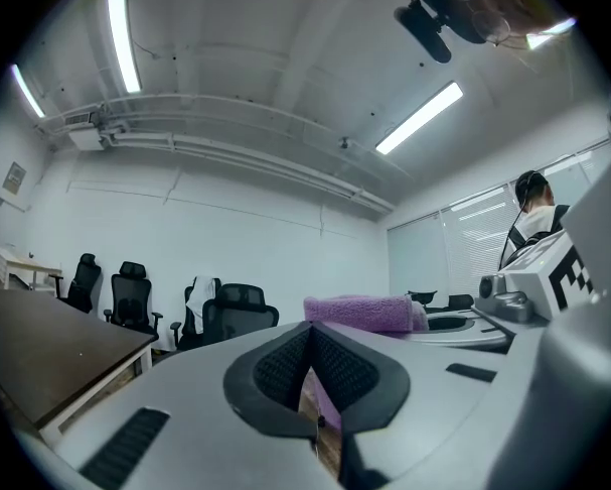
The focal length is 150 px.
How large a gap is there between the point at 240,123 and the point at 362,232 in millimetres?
2750

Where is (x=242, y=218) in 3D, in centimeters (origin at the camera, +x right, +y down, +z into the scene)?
(-89.8, -37.9, 206.2)

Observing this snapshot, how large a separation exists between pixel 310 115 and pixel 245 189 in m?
1.596

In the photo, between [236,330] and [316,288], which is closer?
[236,330]

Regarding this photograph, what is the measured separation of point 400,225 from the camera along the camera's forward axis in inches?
97.55

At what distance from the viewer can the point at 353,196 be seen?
2392 mm

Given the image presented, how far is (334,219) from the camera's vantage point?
8.777ft

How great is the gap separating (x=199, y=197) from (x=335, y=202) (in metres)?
2.261

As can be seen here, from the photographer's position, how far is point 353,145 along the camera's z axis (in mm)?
2339

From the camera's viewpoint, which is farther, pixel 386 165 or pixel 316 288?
pixel 386 165

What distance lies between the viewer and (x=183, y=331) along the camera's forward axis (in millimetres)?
1316

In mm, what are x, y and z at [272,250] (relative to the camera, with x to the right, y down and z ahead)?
(-469, 78, 2124)

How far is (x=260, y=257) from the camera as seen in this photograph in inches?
80.33

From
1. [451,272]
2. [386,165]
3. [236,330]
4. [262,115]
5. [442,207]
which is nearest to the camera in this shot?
[236,330]

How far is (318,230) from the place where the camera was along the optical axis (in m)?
2.493

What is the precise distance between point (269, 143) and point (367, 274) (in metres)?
2.924

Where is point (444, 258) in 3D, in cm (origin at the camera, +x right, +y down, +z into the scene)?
(195.3, 18.5, 168.8)

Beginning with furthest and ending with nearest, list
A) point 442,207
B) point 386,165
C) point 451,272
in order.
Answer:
point 386,165 → point 442,207 → point 451,272

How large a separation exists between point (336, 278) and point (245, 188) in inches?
79.92

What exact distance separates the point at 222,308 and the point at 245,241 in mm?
1227

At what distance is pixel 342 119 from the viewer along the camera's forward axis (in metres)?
2.036

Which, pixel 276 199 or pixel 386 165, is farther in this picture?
pixel 386 165

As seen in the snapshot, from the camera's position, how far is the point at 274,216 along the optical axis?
7.402 feet
